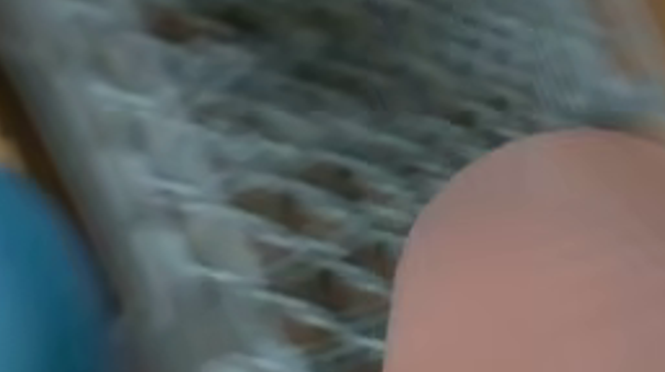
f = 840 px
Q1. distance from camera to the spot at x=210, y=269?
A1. Roughly 45.7 cm.

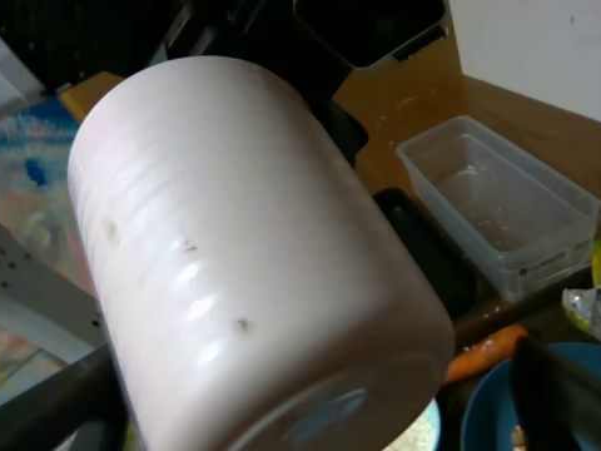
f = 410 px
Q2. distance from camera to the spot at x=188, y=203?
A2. Roughly 7.4 cm.

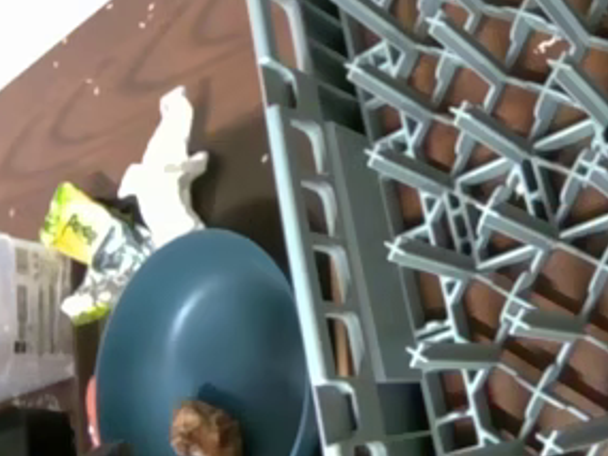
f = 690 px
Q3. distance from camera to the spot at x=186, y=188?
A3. Roughly 55.8 cm.

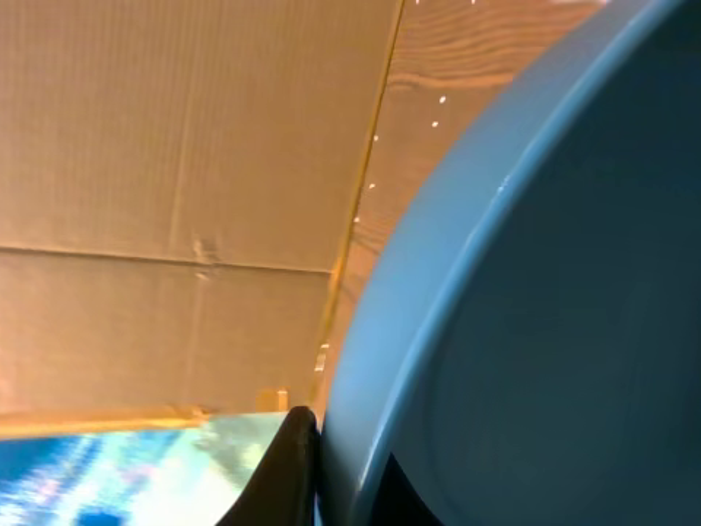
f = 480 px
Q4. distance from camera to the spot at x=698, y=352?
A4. Roughly 12.4 cm.

